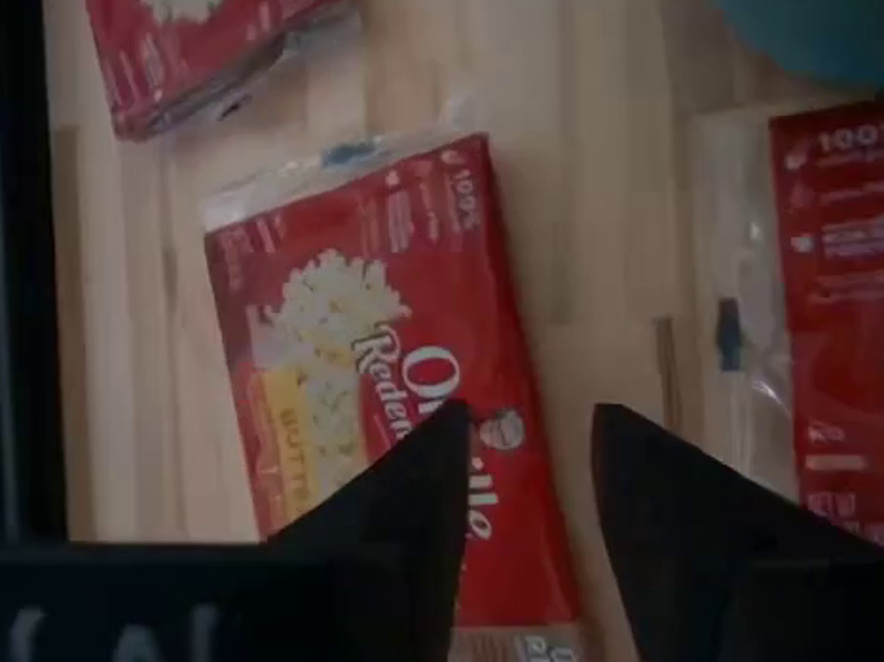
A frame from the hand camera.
Measured at the fingertips, my distance to the red popcorn bag at (331, 323) is 9.6 centimeters.
